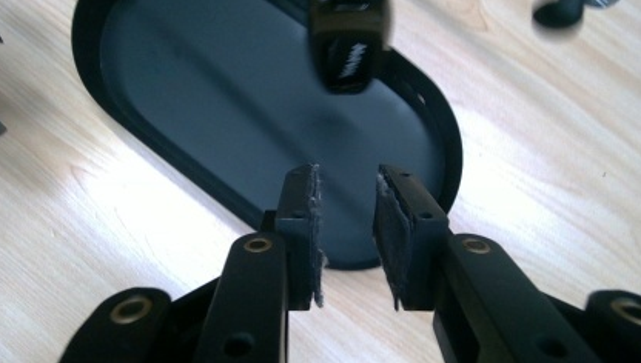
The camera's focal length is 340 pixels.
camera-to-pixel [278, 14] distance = 25.9 centimeters.
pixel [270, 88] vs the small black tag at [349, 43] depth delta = 10.4 centimeters.
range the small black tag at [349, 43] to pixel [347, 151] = 10.9 centimeters.
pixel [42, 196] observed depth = 25.0 centimeters.
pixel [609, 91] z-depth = 26.0 centimeters.
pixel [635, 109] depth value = 25.9 centimeters.
